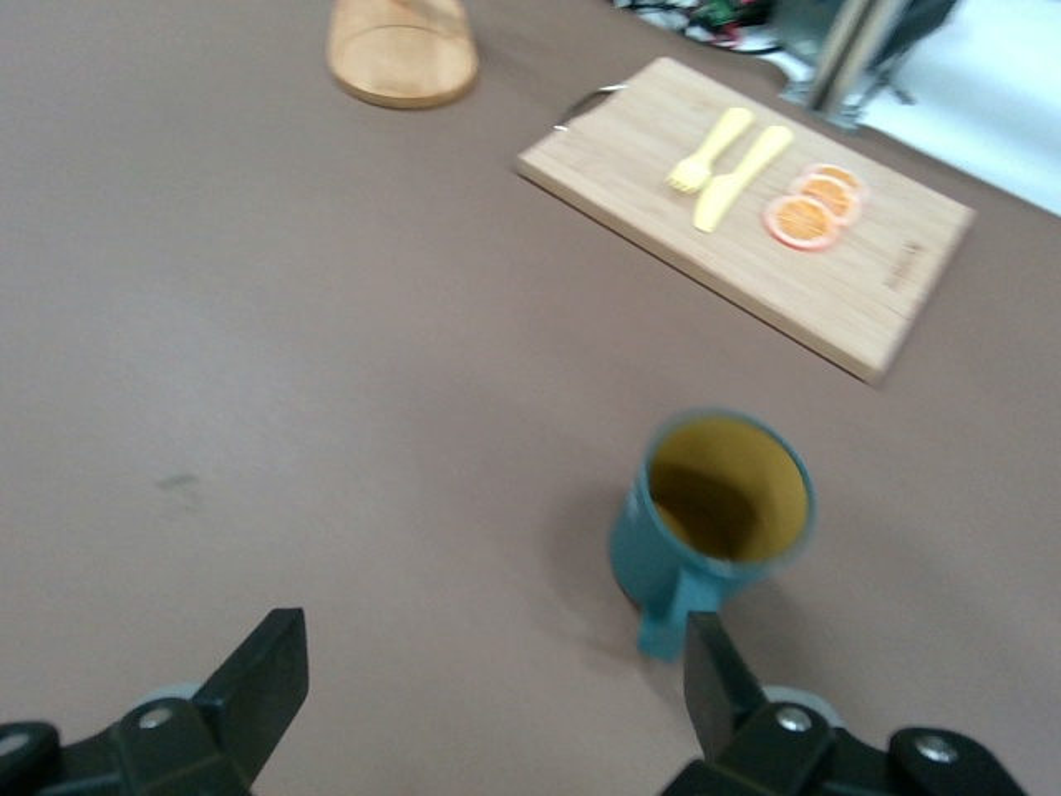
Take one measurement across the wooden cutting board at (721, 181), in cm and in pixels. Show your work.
Physical size ≈ 32.4 cm
Edge pixels: (595, 108), (925, 299)
Apparent size = √((925 − 595)² + (299 − 108)²) = 381 px
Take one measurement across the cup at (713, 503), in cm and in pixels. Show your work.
Physical size ≈ 11.7 cm
Edge pixels: (620, 584), (784, 442)
Apparent size = √((784 − 620)² + (584 − 442)²) = 217 px
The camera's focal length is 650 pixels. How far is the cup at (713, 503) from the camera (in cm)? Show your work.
Distance from the camera = focal length × physical size / apparent size = 650 × 11.7 / 217 = 35.0 cm
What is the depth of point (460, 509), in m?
0.378
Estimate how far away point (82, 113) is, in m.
0.530
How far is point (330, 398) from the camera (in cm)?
40.9
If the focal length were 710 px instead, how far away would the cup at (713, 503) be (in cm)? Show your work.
Distance from the camera = focal length × physical size / apparent size = 710 × 11.7 / 217 = 38.3 cm
